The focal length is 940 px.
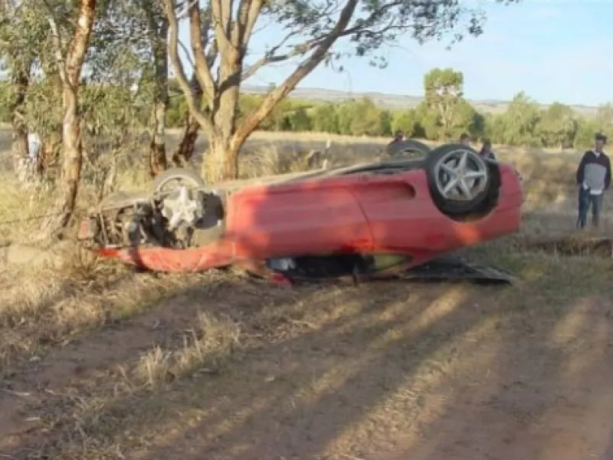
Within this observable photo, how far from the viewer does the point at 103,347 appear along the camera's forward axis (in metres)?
5.58

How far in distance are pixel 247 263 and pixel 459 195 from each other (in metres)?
1.78

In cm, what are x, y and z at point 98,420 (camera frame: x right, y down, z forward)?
(-96, 88, 433)

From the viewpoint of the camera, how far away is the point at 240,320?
6374 millimetres

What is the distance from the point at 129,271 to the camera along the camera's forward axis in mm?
7533

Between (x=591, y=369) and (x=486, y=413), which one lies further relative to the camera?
(x=591, y=369)

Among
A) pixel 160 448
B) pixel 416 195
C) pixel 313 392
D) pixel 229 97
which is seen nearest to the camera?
pixel 160 448

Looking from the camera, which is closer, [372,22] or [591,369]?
[591,369]

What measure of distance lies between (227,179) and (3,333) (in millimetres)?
5539

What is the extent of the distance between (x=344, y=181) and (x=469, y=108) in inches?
1923

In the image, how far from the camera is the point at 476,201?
753 centimetres

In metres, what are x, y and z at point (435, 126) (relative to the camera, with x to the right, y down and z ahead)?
(7.06, -5.64, 51.48)

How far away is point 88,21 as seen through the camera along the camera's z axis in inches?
319

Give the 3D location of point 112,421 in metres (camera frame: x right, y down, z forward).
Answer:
(-0.90, 0.88, 4.35)

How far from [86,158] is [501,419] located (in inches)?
218

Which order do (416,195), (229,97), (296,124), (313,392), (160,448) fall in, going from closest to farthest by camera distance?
1. (160,448)
2. (313,392)
3. (416,195)
4. (229,97)
5. (296,124)

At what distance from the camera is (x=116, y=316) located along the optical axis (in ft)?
20.7

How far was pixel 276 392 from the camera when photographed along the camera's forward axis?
16.2ft

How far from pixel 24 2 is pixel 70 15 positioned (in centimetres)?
51

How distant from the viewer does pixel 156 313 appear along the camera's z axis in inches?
252

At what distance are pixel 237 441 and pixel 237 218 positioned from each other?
11.1ft

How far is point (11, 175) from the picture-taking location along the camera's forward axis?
35.1ft
